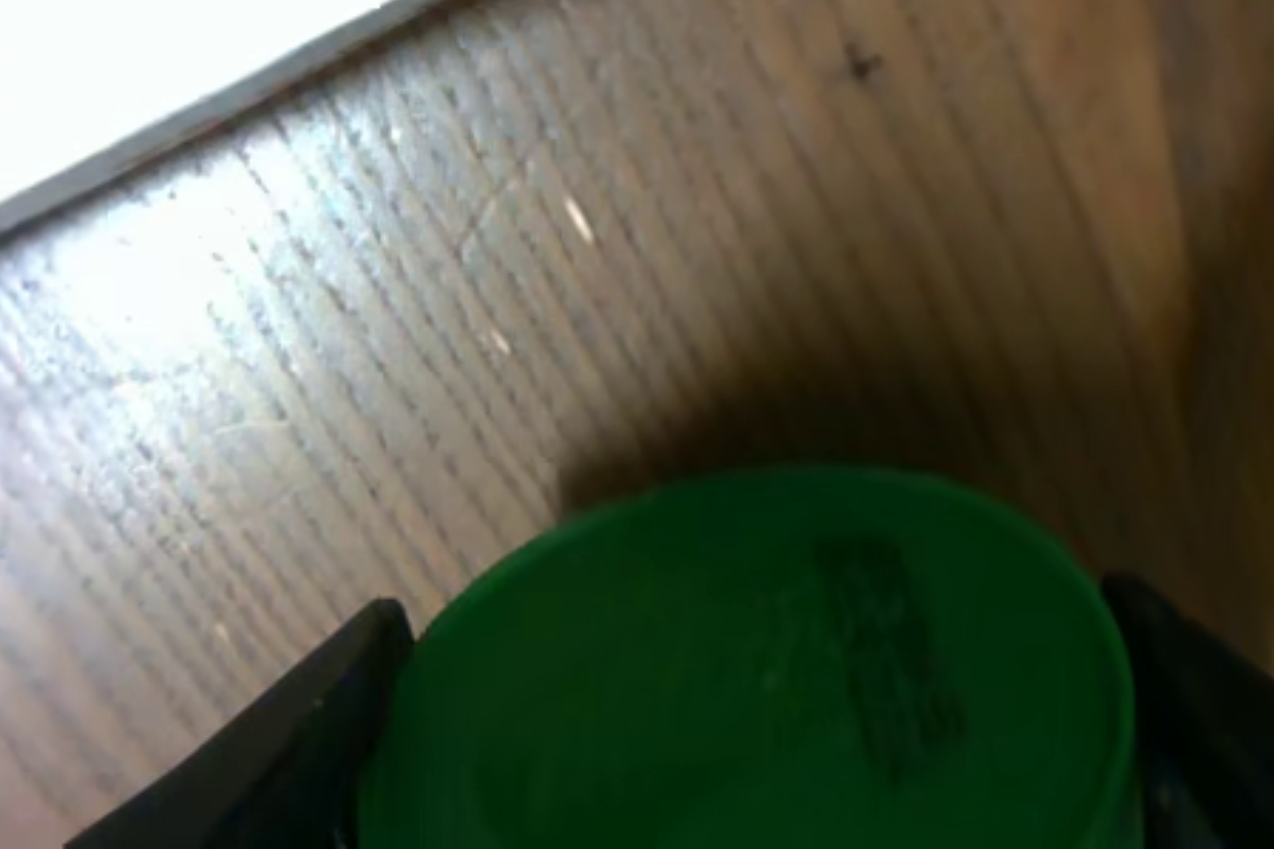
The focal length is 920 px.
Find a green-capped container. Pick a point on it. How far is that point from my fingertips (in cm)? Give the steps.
Where the fingertips would meet: at (733, 672), depth ≈ 9.5 cm
Green-capped container: at (790, 660), depth ≈ 8.2 cm
Ahead = object depth − fingertip depth = 8.2 − 9.5 = -1.3 cm
Right of the fingertips ≈ 0.5 cm
Down from the fingertips ≈ -0.6 cm
Total distance = √(ahead² + right² + down²) = √((-1.3)² + 0.5² + (-0.6)²) = 1.5 cm
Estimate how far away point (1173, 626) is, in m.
0.07
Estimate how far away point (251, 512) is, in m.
0.12
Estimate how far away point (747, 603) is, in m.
0.09
